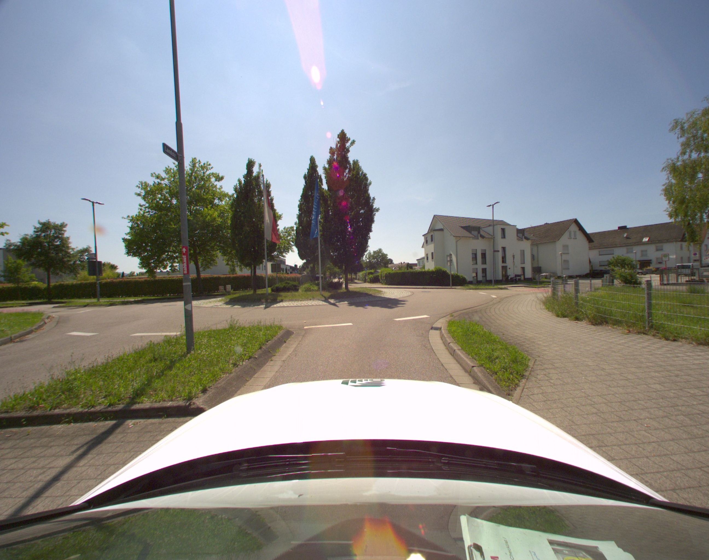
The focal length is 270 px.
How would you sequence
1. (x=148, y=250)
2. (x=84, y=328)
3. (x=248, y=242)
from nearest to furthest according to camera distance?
(x=84, y=328) < (x=248, y=242) < (x=148, y=250)

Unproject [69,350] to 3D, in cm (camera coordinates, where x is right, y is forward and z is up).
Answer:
(-723, 661, -177)

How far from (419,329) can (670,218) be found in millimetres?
22322

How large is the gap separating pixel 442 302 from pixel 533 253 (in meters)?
39.5

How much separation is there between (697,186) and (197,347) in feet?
97.0

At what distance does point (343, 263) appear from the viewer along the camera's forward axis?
2003cm

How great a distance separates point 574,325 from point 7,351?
1467 centimetres

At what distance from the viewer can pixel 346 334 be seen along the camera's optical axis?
283 inches

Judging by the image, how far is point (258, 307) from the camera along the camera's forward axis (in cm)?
1340

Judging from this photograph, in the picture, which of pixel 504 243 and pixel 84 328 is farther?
pixel 504 243

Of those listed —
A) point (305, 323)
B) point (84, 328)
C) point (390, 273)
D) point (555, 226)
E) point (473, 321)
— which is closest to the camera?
point (473, 321)

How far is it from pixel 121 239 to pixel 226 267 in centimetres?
2489

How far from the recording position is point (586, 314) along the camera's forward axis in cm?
695

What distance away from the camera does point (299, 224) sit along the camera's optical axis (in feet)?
82.7

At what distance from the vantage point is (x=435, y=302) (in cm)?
1387

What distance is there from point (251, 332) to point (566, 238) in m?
58.4

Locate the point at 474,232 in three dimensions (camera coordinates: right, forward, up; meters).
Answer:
(16.89, 39.09, 6.66)

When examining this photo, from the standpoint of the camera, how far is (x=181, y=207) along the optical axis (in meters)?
5.18

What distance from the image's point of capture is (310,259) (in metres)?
25.9

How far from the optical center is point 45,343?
766 centimetres

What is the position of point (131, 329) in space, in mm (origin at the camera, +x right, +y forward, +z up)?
(-7991, 9288, -1749)

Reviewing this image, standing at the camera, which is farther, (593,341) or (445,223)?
(445,223)

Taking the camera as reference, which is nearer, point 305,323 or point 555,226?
point 305,323
